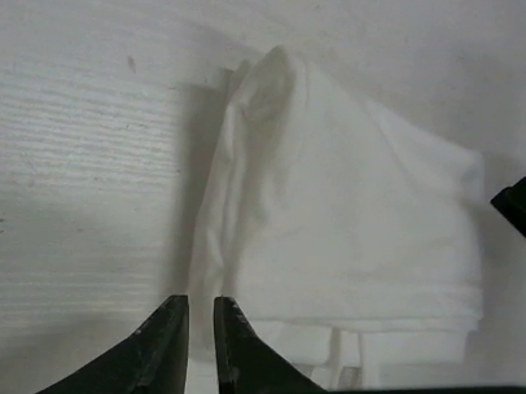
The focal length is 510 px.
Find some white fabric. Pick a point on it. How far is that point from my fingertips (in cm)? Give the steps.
Where the fingertips would meet: at (198, 308), depth ≈ 14.9 cm
White fabric: at (334, 226), depth ≈ 19.3 cm
Forward = object depth - fingertip depth = 19.3 - 14.9 = 4.4 cm
Right of the fingertips ≈ 5.1 cm
Down from the fingertips ≈ -2.7 cm
Total distance = √(forward² + right² + down²) = √(4.4² + 5.1² + (-2.7)²) = 7.3 cm
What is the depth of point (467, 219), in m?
0.249
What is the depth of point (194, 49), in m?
0.188
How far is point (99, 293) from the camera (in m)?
0.169
